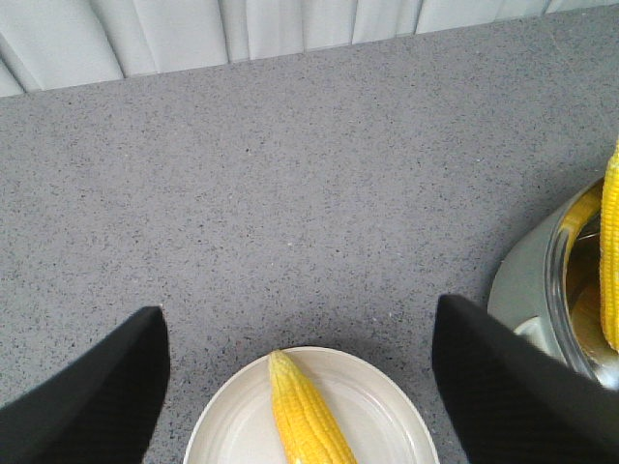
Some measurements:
To face the corn cob at pixel x=312, y=439 head-on, the hand should translate 0.5 in to the right and 7.9 in down.
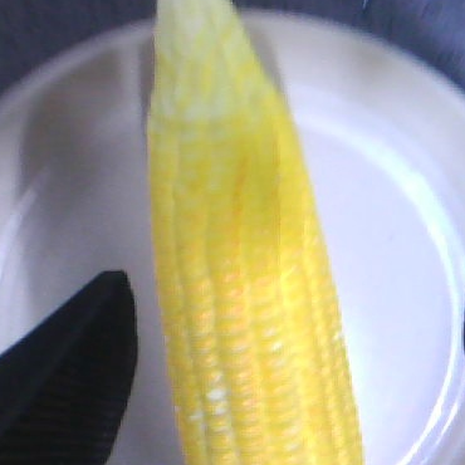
To face the corn cob head-on, the hand should translate 0.3 in to the left and 1.1 in down.
